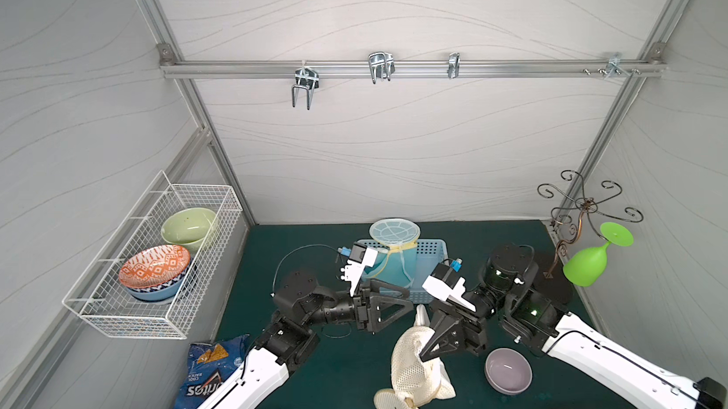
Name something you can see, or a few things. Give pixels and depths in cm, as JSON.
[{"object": "green plastic wine glass", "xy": [586, 266], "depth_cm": 81.5}]
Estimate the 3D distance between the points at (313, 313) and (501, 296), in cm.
31.2
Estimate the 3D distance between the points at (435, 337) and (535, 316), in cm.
16.3
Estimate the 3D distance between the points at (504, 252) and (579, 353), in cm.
17.9
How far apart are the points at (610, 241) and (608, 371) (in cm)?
39.9
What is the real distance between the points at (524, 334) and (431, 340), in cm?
14.6
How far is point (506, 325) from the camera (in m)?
0.51
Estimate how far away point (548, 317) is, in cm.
50.6
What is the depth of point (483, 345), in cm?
49.3
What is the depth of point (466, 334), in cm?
50.3
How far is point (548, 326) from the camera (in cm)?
49.2
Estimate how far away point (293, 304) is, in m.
0.49
